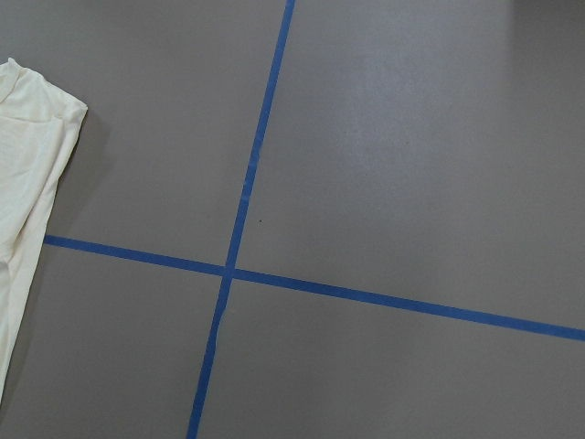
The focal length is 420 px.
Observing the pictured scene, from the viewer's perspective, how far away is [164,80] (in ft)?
1.57

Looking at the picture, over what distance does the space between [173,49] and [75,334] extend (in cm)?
32.6

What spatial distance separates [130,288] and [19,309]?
4.30 inches

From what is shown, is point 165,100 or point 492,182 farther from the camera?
point 165,100

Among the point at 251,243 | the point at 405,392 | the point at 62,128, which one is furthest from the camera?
the point at 62,128

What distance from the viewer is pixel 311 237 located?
1.396 feet

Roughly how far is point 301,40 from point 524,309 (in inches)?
14.37

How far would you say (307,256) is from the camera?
1.382 feet

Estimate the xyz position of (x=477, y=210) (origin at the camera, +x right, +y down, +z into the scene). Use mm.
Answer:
(184, -7, 423)

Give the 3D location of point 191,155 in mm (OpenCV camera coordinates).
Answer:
(-110, -68, 455)

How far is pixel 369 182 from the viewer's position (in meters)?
0.44

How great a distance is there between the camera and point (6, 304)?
42.4cm

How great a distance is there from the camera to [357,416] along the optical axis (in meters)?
0.38

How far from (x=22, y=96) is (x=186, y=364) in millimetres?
360

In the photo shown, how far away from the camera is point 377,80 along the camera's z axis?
463mm

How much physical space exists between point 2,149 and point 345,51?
1.309 ft

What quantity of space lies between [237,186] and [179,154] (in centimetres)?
7.4

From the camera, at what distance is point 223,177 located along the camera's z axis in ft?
1.47

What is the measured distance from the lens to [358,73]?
1.531 feet

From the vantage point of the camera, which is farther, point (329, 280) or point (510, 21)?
point (510, 21)

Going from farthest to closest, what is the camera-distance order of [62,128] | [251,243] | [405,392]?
1. [62,128]
2. [251,243]
3. [405,392]

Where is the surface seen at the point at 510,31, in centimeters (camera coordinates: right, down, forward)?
(24.1, -20.8, 46.9)
